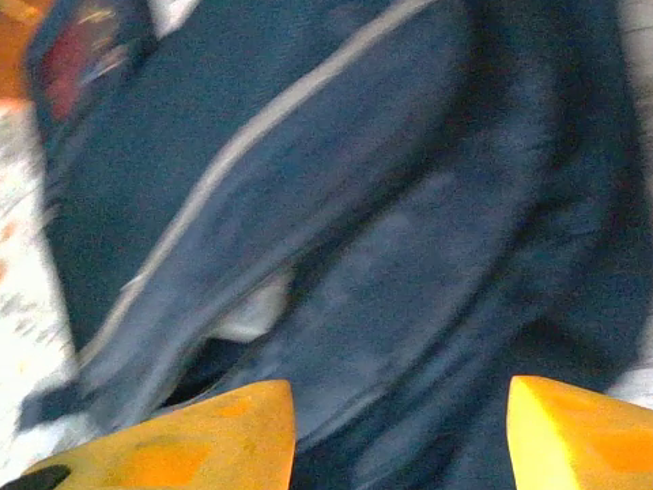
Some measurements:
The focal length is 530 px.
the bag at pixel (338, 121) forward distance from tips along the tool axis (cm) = 10.1
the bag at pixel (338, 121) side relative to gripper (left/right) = left
